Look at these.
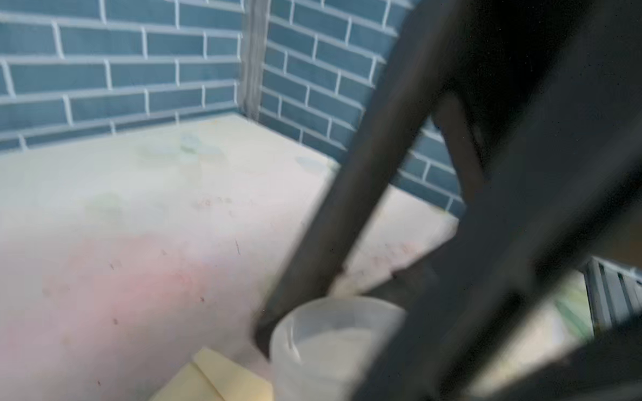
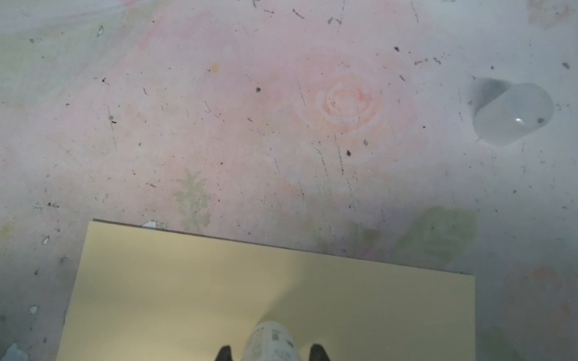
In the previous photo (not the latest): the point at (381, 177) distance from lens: 2.8 in
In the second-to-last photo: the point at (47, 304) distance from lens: 11.5 in
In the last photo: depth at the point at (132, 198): 6.2 in
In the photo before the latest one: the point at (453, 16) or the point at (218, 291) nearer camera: the point at (453, 16)
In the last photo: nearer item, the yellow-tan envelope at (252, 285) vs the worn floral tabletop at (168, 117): the yellow-tan envelope
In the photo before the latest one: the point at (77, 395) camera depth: 9.2 in
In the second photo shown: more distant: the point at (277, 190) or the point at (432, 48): the point at (432, 48)
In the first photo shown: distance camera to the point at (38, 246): 13.7 in
